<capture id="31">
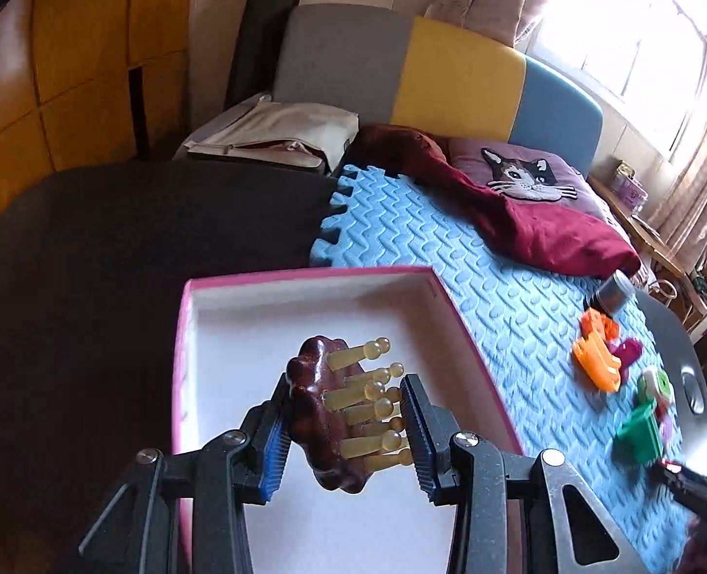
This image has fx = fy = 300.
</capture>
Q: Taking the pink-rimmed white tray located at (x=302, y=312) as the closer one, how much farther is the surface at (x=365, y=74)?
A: 508 millimetres
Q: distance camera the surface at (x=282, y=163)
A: 445 millimetres
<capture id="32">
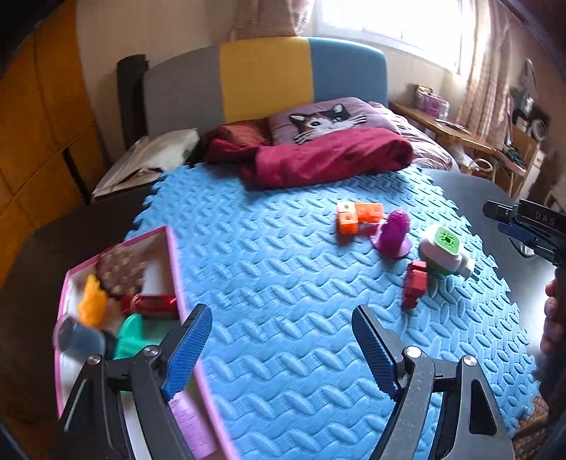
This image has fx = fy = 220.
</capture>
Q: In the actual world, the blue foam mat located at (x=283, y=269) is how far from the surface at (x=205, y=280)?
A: 85 millimetres
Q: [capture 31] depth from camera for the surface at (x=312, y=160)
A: 458 millimetres
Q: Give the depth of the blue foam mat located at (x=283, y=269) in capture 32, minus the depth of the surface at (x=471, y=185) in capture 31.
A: -142 millimetres
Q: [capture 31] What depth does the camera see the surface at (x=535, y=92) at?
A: 671 millimetres
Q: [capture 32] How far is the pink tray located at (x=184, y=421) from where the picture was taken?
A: 114 millimetres
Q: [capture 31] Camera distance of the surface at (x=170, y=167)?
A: 378 millimetres
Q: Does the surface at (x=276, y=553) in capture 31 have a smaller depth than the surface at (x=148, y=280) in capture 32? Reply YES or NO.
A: YES
